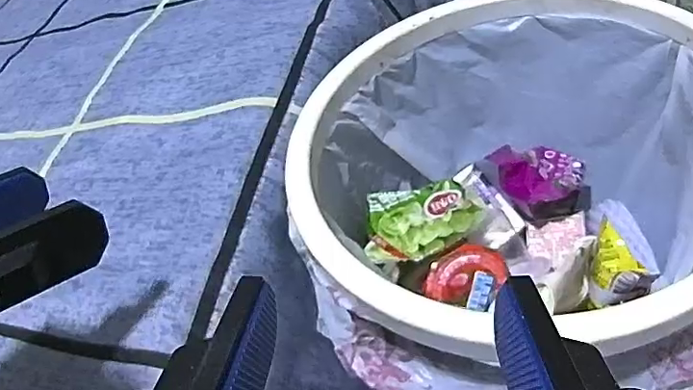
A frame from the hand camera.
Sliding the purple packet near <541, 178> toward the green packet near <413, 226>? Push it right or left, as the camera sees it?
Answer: left
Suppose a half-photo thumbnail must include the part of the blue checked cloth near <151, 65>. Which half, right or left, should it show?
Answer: left
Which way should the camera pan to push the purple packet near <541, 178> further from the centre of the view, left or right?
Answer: left
